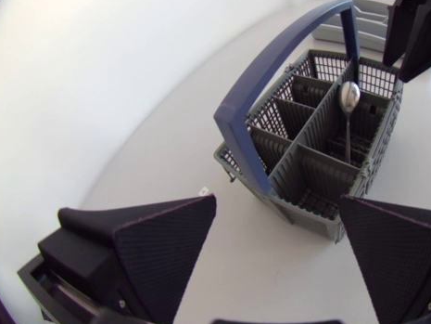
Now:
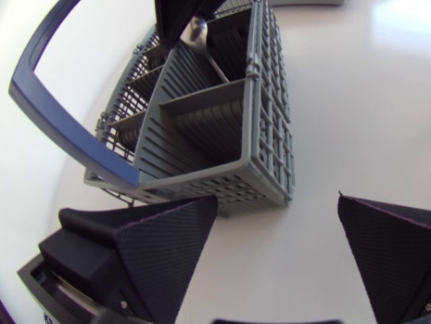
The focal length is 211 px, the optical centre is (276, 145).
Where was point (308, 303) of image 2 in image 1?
hidden
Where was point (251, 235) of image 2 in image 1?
hidden
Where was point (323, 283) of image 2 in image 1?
hidden
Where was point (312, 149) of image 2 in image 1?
[397, 167]
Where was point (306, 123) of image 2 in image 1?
[395, 149]
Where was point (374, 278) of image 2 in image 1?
on the gripper
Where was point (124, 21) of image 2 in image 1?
[228, 14]
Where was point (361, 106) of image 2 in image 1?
[429, 146]
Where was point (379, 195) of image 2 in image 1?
out of view
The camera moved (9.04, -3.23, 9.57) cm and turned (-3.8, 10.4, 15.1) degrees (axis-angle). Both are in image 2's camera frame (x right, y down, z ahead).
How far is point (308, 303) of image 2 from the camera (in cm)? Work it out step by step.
In image 1: hidden, so can't triangulate
Depth by eye ~ 14.4 cm
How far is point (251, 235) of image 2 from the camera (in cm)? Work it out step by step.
In image 1: hidden, so can't triangulate
Depth by eye ~ 18.5 cm
